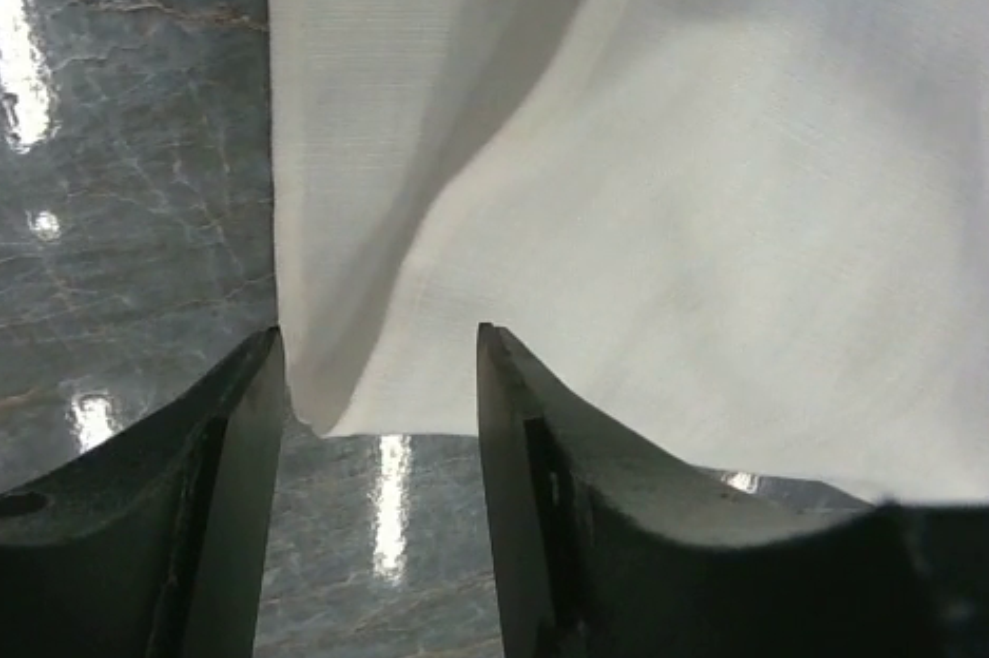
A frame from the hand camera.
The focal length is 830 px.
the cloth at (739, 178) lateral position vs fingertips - right by 3.6 inches
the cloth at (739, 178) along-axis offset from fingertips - 2.6 inches
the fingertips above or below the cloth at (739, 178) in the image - below
